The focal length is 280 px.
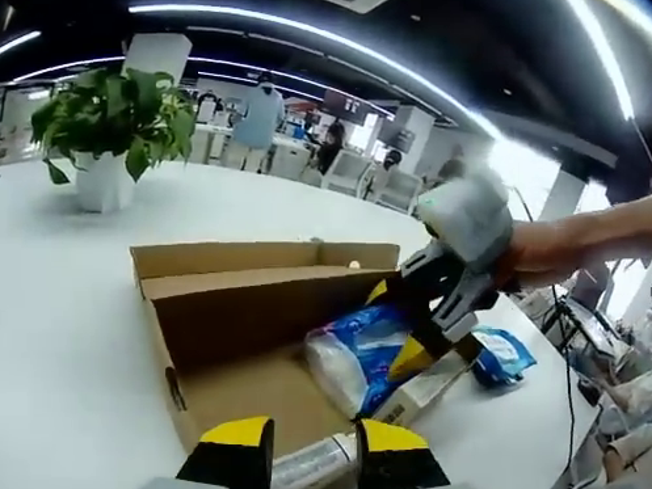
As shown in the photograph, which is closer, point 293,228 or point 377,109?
point 293,228

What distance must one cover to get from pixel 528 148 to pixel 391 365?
5.292 metres

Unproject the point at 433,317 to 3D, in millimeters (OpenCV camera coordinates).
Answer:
(97, 63, 229)

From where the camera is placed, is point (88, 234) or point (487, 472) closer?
point (487, 472)

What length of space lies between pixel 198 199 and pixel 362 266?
1.434ft

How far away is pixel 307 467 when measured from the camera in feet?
0.464

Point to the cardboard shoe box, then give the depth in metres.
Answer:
[227,323], 0.217 metres

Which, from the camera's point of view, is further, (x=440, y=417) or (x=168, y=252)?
(x=168, y=252)

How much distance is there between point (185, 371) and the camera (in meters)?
0.204

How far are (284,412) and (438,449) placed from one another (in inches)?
6.68

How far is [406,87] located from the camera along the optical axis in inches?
175.13

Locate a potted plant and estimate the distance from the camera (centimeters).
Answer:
(113, 129), 32.7 centimeters

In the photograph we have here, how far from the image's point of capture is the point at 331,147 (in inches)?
105.90

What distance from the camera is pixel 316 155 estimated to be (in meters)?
2.861

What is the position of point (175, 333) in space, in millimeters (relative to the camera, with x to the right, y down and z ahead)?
(-118, 66, 184)

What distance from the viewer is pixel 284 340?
278mm

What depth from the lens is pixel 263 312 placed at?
23.8 centimetres

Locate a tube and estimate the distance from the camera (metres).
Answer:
(310, 456), 0.150 metres

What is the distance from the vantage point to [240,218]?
0.582 meters

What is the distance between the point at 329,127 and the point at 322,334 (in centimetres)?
285.2
